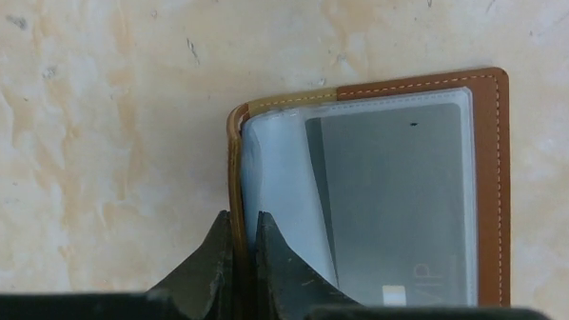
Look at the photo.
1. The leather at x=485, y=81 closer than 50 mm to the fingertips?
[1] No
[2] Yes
[1]
